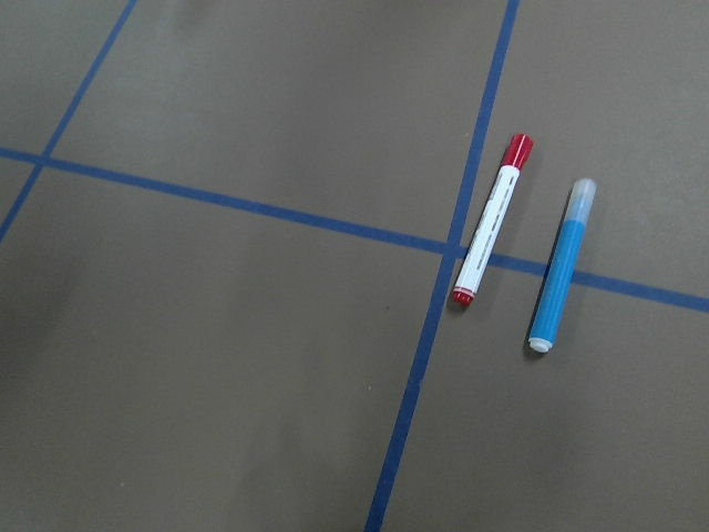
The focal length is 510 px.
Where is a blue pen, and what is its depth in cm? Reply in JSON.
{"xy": [543, 335], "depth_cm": 34.0}
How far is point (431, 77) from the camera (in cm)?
44.7
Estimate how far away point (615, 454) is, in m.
0.319
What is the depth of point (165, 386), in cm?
38.9
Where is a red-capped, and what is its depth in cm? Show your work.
Pixel: (515, 157)
Opposite edges: (512, 165), (526, 134)
Size in the image = sqrt((526 - 512)^2 + (165 - 134)^2) = 34 px
Physical size: about 2.8 cm
Distance from the camera = focal length * physical size / size in the image = 510 * 2.8 / 34 = 42.0 cm
